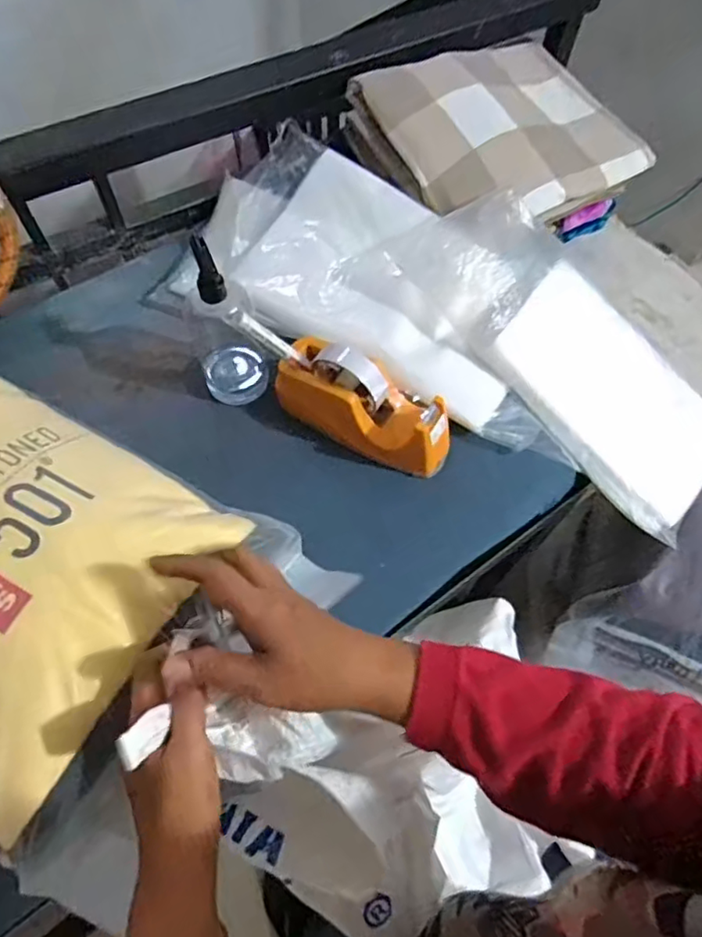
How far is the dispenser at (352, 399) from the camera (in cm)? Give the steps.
Edge pixels: (280, 360), (447, 456)
Real span ≈ 20.2 cm
Span in the image = √((447 - 280)² + (456 - 360)²) = 193 px
Focal length ≈ 590 px
Depth = focal length × real span / span in the image = 590 × 20.2 / 193 = 61.8 cm
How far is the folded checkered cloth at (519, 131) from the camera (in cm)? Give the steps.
Edge pixels: (363, 163), (630, 129)
Real span ≈ 35.3 cm
Span in the image = √((630 - 363)² + (163 - 129)²) = 269 px
Depth = focal length × real span / span in the image = 590 × 35.3 / 269 = 77.4 cm
